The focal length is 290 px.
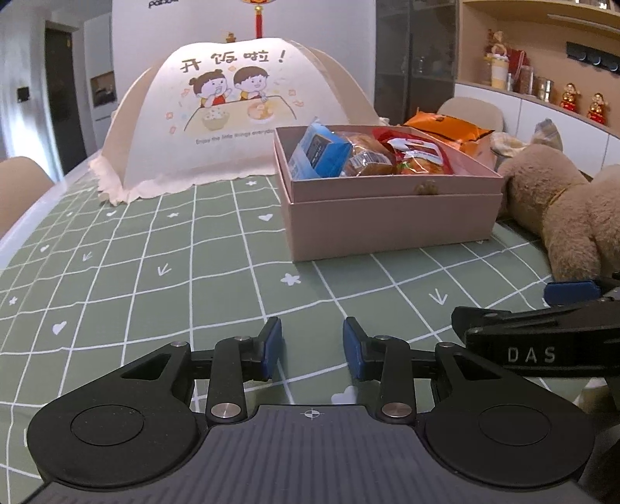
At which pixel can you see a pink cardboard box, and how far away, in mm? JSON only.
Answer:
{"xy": [391, 221], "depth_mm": 224}

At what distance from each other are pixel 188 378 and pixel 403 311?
5.66 inches

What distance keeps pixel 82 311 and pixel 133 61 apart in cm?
196.7

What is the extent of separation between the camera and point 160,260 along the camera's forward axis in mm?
233

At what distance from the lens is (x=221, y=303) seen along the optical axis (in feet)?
0.626

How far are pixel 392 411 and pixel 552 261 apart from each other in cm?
25.4

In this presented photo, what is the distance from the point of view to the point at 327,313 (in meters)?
0.185

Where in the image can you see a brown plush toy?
(562, 209)

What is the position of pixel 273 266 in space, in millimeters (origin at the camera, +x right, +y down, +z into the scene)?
(-28, 8, 224)

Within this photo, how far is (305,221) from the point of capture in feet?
0.689

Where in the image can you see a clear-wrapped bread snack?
(366,157)

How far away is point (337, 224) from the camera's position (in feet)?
0.710

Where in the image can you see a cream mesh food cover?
(236, 116)

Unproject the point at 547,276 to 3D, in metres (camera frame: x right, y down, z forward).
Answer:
(0.226, 0.019, 0.207)

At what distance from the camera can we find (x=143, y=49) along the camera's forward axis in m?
1.271

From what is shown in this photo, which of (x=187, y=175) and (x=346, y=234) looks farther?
(x=187, y=175)

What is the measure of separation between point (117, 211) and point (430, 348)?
1.250ft

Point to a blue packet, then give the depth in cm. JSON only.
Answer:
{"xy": [316, 149], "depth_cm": 25.2}

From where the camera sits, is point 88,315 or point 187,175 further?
point 187,175

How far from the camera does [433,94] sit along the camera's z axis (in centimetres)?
133.4

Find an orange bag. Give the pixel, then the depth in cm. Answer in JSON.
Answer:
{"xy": [450, 132], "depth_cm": 37.3}

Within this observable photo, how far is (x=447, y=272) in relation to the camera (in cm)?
21.6

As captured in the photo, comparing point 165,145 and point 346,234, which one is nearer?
point 346,234
